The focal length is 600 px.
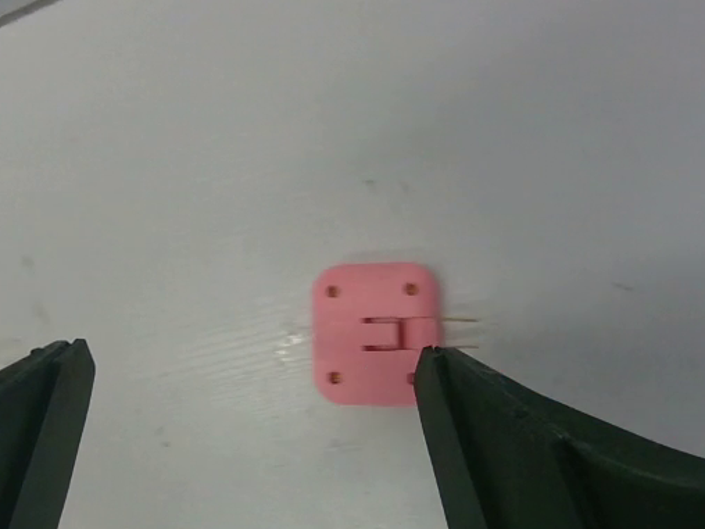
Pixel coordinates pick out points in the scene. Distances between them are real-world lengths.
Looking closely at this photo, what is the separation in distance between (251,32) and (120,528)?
284 mm

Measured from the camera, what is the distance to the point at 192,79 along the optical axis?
0.34 m

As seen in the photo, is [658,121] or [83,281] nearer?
[658,121]

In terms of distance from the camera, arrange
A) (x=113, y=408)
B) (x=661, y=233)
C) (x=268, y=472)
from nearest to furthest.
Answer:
(x=661, y=233)
(x=268, y=472)
(x=113, y=408)

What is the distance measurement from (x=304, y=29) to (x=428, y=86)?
75 mm

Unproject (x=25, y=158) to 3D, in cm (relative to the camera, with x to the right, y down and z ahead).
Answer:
(-20.6, -6.7, 35.6)

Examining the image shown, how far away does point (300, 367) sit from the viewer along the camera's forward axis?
304 mm

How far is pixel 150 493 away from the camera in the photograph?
31.3 cm

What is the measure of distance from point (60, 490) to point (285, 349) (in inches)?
7.38

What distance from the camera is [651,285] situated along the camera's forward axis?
276mm

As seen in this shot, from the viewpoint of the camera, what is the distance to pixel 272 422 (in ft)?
1.00

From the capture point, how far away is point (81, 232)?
341mm

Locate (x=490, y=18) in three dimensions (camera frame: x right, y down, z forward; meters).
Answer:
(0.064, -0.117, 0.303)

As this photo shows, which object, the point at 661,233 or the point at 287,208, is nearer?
the point at 661,233

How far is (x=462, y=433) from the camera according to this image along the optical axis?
120mm

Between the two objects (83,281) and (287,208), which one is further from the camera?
(83,281)

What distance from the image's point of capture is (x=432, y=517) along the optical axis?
0.929ft

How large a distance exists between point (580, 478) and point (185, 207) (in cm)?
28.3

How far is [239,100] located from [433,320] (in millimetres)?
158

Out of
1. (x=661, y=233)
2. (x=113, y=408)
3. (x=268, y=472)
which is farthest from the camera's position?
(x=113, y=408)

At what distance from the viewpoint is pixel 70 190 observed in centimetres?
34.6

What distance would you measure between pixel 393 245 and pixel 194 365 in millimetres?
123

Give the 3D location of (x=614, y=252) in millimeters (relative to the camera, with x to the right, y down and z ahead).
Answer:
(112, -5, 280)
